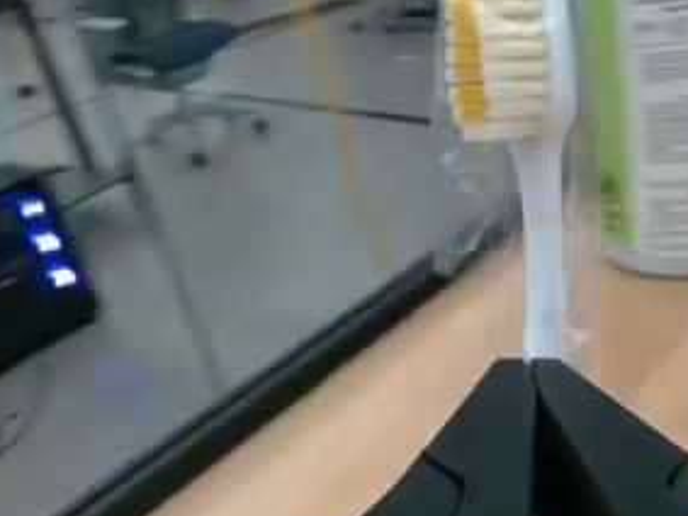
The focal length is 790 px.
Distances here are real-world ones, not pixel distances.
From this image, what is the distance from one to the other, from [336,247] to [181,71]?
130.1 cm

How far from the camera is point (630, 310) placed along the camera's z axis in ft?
1.447

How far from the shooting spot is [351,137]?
344.5cm

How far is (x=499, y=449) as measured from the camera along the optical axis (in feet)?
0.248

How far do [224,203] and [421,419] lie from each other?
9.049 ft

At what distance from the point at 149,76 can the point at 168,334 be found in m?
1.448

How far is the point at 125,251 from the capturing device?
2887 mm

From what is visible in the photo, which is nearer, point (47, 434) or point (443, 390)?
point (443, 390)

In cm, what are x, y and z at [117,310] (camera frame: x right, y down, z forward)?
(-67.9, 16.0, 252.1)

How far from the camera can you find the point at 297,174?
10.492ft

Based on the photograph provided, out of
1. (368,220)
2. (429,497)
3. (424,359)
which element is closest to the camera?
(429,497)

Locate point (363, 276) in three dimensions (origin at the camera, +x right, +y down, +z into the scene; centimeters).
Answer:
(6.4, 5.4, 234.1)

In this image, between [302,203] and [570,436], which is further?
[302,203]

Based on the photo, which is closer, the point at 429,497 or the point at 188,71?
the point at 429,497

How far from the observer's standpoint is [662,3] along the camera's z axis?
0.382 metres

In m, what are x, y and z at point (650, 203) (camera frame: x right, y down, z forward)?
(0.178, -0.032, 0.438)

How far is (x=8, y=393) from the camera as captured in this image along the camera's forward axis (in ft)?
7.321

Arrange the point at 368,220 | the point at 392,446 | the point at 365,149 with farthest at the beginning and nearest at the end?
1. the point at 365,149
2. the point at 368,220
3. the point at 392,446

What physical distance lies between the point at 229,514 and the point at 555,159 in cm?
30.8

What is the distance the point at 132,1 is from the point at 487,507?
3510 mm

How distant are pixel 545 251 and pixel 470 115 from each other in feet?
0.080

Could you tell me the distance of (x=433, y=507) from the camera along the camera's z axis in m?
0.065

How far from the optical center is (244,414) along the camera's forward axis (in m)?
0.427
